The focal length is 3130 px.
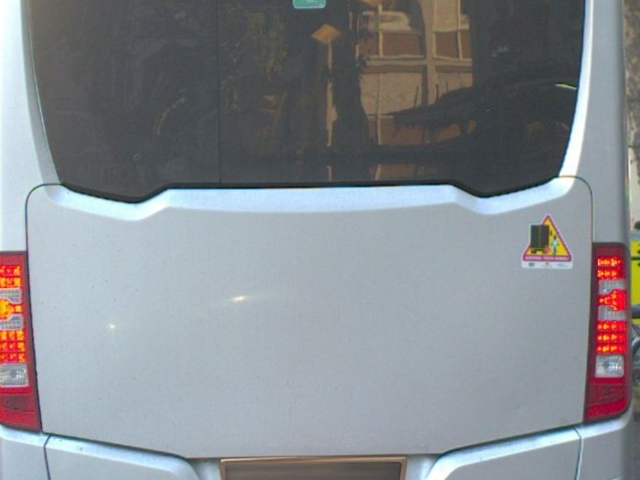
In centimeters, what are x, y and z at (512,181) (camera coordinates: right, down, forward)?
(71, -21, 1161)

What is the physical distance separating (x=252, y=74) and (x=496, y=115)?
91cm

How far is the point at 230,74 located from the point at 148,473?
58.9 inches

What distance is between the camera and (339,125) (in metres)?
11.6

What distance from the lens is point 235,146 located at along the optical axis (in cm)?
1160

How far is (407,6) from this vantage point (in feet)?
38.3

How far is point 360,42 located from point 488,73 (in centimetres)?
49

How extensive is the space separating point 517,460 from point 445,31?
1.61 m

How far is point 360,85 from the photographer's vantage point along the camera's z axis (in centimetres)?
1161

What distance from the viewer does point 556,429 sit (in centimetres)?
1167

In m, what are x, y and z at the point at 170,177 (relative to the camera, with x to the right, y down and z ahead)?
(-0.56, -0.23, 11.62)

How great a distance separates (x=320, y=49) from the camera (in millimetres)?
11588

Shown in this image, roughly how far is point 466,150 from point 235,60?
0.92 m

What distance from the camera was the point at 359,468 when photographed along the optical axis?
11.6m

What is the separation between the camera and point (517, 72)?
460 inches

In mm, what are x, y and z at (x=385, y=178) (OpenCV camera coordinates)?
(240, -224, 11604)

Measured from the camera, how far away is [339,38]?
37.9 ft

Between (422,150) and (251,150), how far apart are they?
0.64m
